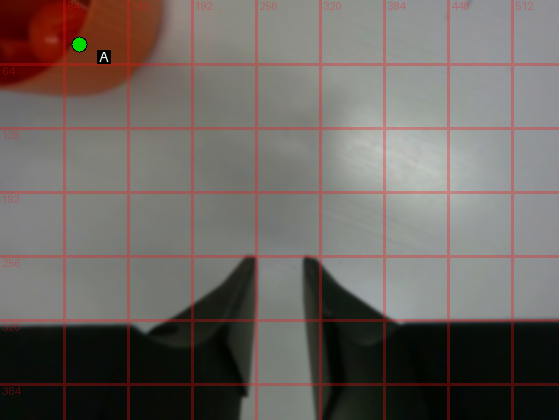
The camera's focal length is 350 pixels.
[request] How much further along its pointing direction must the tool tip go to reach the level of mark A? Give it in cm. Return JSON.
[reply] {"value_cm": 11.6}
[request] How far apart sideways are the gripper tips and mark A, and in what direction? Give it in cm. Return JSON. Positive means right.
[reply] {"right_cm": -11.2}
